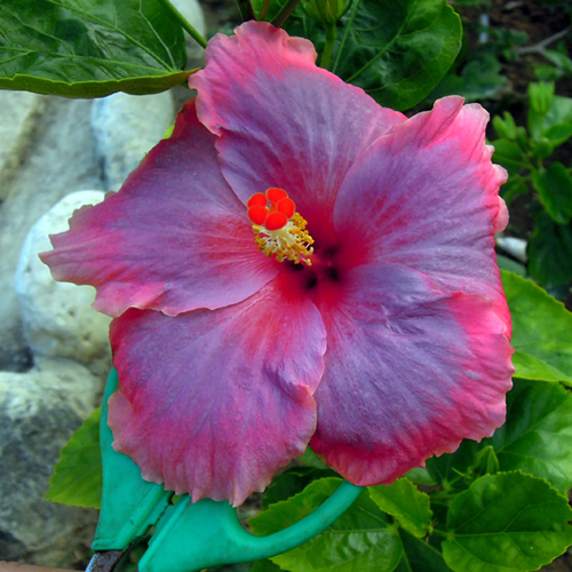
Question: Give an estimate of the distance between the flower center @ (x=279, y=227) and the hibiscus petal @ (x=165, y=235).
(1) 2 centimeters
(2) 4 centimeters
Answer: (2)

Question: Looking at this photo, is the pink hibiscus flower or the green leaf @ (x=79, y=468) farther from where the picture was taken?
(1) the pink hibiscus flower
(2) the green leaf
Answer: (2)

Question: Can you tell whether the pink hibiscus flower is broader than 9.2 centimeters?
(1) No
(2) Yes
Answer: (2)

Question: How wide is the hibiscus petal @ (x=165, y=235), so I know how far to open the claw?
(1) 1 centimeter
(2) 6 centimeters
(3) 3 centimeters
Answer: (2)

